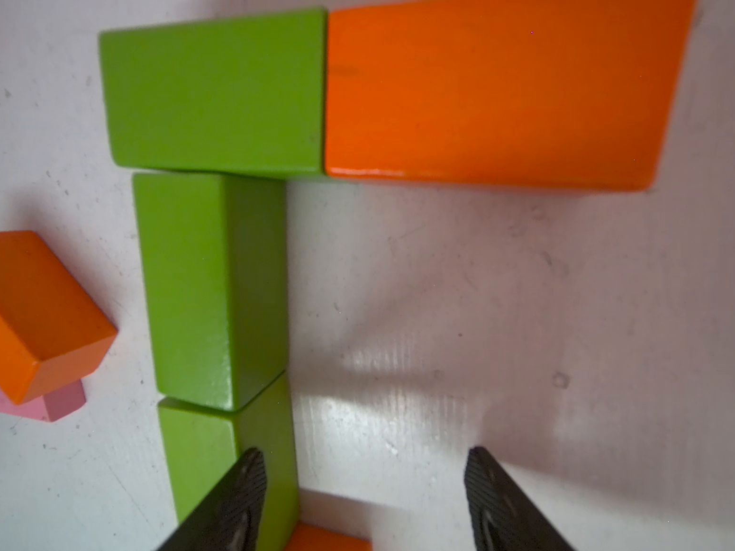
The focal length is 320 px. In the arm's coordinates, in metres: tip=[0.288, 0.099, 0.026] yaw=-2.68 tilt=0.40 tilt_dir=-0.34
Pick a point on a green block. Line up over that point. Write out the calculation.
Green block: pixel (215, 89)
Where the gripper would land: (385, 429)
Offset right in the image ≈ -0.032 m
Offset up in the image ≈ 0.094 m
Image right, in the arm's axes = (cos(yaw), sin(yaw)) = (cos(-2.68), sin(-2.68)) = (-0.895, -0.445)
Image up, in the arm's axes = (-sin(yaw), cos(yaw)) = (0.445, -0.895)
Move = offset right × image right + offset up × image up = -0.032 × (-0.895, -0.445) + 0.094 × (0.445, -0.895) = (0.070, -0.070) m
Goal = tip + move = (0.288, 0.099) + (0.070, -0.070) = (0.358, 0.029) m
Length of the move = √(0.070² + (-0.070)²) = 0.099 m
Lined up to begin with (within 0.02 m)? 0.099 ≥ 0.02, so no
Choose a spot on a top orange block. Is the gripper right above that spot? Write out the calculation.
Top orange block: pixel (505, 91)
Where the gripper would land: (385, 429)
Offset right in the image ≈ 0.028 m
Offset up in the image ≈ 0.089 m
Image right, in the arm's axes = (cos(yaw), sin(yaw)) = (cos(-2.68), sin(-2.68)) = (-0.895, -0.445)
Image up, in the arm's axes = (-sin(yaw), cos(yaw)) = (0.445, -0.895)
Move = offset right × image right + offset up × image up = 0.028 × (-0.895, -0.445) + 0.089 × (0.445, -0.895) = (0.015, -0.092) m
Goal = tip + move = (0.288, 0.099) + (0.015, -0.092) = (0.303, 0.007) m
Length of the move = √(0.015² + (-0.092)²) = 0.093 m
Lined up (within 0.02 m)? 0.093 ≥ 0.02, so no
